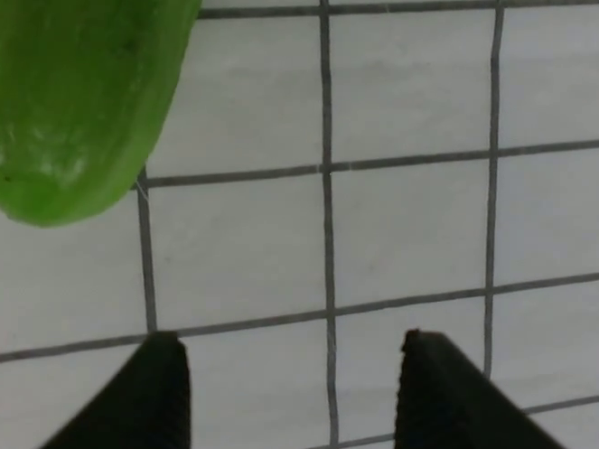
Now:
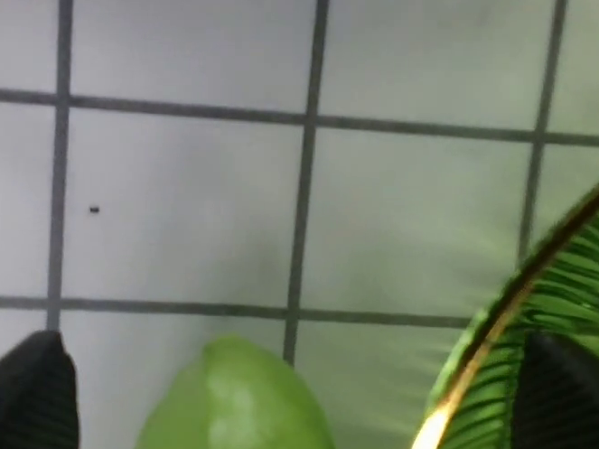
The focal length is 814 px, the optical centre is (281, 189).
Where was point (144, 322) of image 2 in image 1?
out of view
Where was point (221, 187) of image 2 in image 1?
out of view
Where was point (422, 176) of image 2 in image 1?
out of view
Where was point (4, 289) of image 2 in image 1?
out of view
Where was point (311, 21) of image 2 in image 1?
out of view
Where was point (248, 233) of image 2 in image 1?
out of view
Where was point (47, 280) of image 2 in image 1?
out of view
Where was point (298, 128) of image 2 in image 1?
out of view
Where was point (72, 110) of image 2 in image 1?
out of view
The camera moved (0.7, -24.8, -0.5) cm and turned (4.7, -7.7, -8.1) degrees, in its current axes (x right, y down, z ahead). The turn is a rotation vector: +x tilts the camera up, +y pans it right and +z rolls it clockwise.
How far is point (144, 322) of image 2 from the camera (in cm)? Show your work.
In image 1: out of view, so can't triangulate
Depth ≈ 16.5 cm
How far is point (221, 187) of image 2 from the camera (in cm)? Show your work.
In image 1: out of view, so can't triangulate
Depth ≈ 16.2 cm
